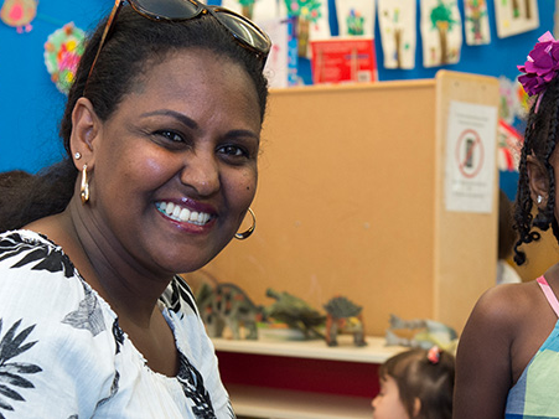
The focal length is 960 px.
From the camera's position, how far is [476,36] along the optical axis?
5.73 meters

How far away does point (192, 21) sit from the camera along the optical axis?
1.32 metres

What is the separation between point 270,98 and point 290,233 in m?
0.53

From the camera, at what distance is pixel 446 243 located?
3314mm

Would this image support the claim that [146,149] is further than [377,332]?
No

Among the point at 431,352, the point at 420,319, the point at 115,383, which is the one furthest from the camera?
the point at 420,319

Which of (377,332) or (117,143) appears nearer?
(117,143)

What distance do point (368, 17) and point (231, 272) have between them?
2.35 metres

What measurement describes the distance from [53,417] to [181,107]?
1.35 ft

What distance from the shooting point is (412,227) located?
3.39 metres

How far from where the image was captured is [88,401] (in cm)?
114

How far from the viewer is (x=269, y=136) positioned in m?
3.77

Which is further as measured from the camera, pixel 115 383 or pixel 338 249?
pixel 338 249

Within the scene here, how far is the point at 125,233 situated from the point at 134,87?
19 centimetres

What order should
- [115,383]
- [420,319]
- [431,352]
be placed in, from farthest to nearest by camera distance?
[420,319]
[431,352]
[115,383]

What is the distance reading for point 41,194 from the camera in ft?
4.79

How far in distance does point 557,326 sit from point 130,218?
2.18 ft

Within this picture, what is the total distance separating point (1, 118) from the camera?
13.8 ft

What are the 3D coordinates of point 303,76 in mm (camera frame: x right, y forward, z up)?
(139, 5597, 777)

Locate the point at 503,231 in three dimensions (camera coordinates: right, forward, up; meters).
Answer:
(0.86, 3.63, -0.08)

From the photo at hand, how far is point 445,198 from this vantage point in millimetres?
3308

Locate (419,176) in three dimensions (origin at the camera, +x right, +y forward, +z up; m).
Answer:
(0.50, 3.38, 0.12)

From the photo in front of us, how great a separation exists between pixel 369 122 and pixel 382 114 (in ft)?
0.21
